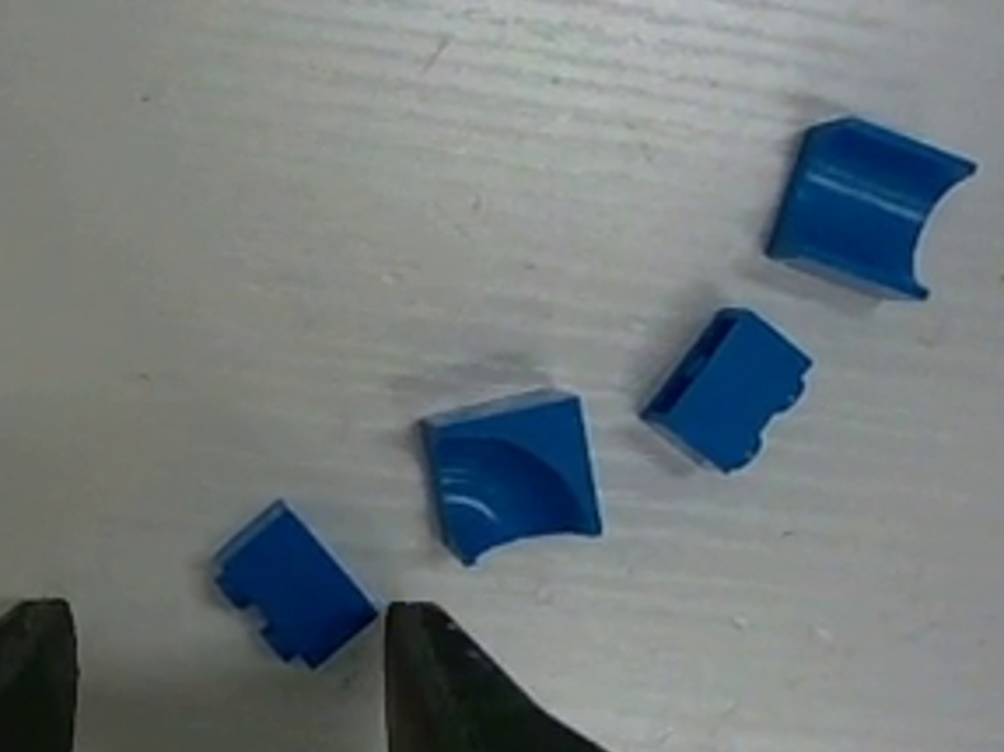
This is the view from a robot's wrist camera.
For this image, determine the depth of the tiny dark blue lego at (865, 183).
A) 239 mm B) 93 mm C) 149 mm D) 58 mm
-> C)
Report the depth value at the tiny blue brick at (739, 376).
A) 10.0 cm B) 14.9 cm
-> B)
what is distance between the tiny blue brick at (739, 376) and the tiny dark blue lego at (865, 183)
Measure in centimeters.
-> 2.5 cm
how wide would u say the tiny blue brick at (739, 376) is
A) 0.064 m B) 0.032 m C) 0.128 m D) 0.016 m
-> D)
